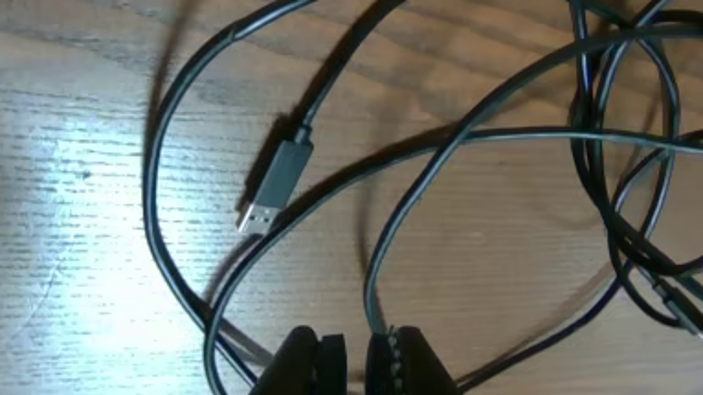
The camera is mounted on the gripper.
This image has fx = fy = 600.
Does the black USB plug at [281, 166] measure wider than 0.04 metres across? No
